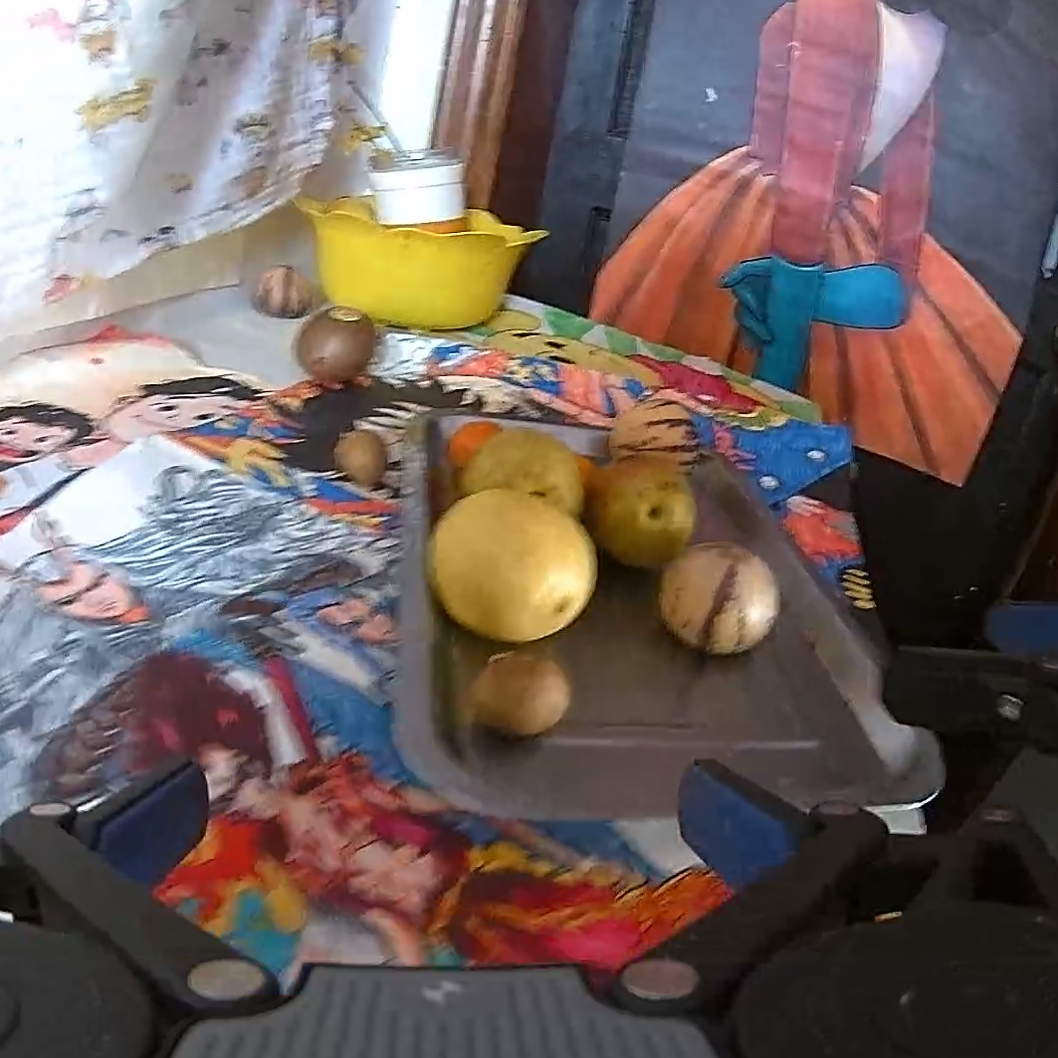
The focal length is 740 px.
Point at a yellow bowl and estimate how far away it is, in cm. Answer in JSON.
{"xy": [395, 275], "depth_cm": 57.0}
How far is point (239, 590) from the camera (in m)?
0.275
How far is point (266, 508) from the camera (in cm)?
32.7
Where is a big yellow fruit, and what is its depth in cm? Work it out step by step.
Pixel: (512, 566)
Endpoints: (436, 526), (584, 608)
Span in the image = √((584 - 436)² + (608 - 526)²) = 169 px
Real span ≈ 6.1 cm
Distance from the camera = focal length · real span / span in the image = 740 · 6.1 / 169 = 26.7 cm
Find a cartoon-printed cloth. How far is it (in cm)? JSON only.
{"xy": [113, 557], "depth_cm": 27.5}
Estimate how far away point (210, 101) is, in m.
0.443
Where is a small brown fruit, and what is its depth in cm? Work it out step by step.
Pixel: (523, 693)
Endpoints: (476, 679), (566, 709)
Span in the image = √((566 - 476)² + (709 - 679)²) = 95 px
Real span ≈ 3.1 cm
Distance from the camera = focal length · real span / span in the image = 740 · 3.1 / 95 = 24.1 cm
